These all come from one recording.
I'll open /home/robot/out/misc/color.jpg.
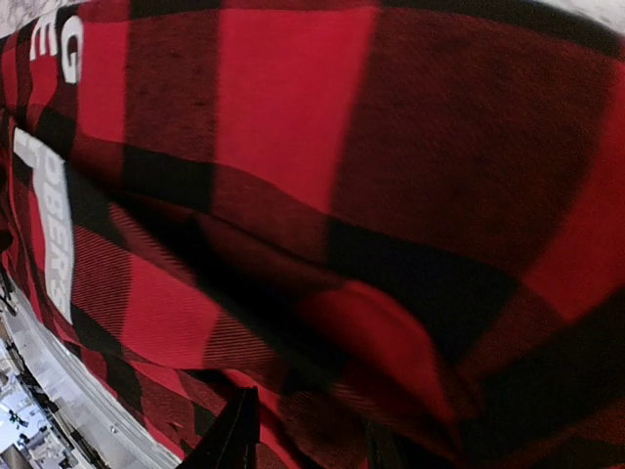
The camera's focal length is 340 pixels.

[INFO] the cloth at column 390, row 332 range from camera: 6.3 centimeters
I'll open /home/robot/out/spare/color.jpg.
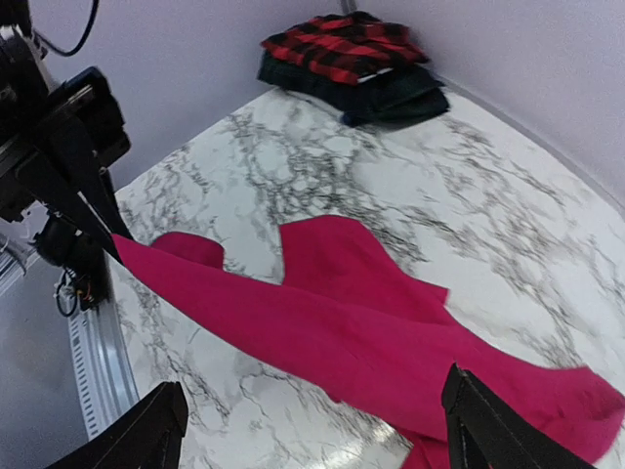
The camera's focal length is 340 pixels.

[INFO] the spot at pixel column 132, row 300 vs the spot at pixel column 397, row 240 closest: the spot at pixel column 397, row 240
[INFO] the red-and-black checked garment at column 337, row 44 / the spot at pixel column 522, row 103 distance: 33.2 centimeters
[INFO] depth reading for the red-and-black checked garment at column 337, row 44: 52.6 centimeters
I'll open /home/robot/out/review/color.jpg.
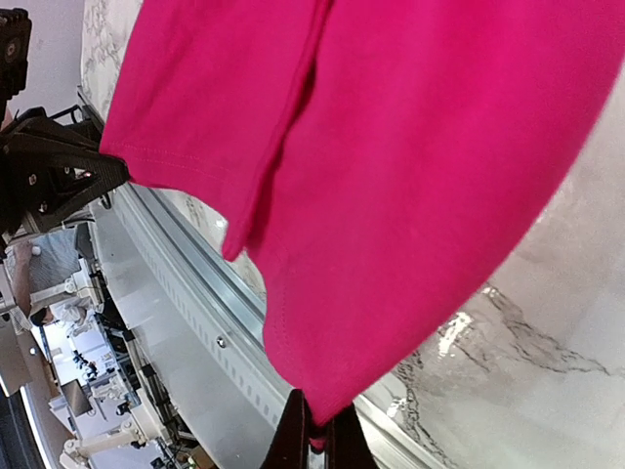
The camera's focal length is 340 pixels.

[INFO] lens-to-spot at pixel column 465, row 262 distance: 8.0 centimeters
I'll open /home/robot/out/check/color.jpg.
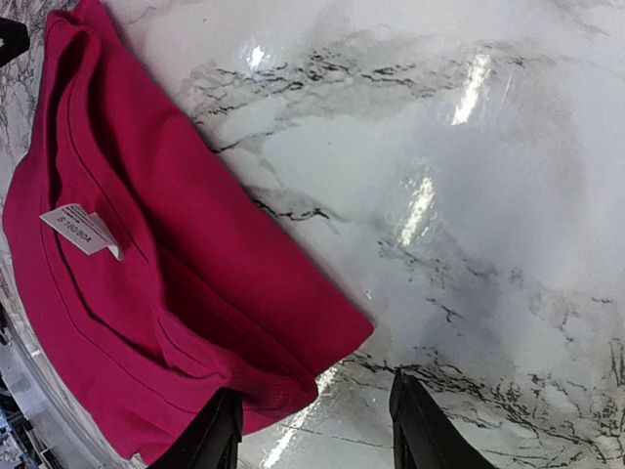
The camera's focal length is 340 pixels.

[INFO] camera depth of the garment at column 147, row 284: 11.9 centimeters
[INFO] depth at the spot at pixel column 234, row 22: 10.6 centimeters
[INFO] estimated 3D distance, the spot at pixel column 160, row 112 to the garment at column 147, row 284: 6.7 centimeters
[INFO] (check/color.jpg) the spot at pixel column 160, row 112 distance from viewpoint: 11.6 centimeters
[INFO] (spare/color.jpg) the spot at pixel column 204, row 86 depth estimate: 67.7 centimeters
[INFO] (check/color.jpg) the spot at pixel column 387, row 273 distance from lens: 10.1 centimeters
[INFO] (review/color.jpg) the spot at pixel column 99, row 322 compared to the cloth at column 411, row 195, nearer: the cloth at column 411, row 195
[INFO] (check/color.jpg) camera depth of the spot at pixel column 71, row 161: 12.9 centimeters
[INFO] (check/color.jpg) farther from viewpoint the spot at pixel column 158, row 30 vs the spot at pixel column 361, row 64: the spot at pixel column 158, row 30
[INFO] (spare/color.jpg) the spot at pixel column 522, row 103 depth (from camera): 44.0 centimeters
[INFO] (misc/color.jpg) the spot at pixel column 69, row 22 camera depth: 9.3 centimeters
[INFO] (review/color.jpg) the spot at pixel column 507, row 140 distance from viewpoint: 6.5 centimeters
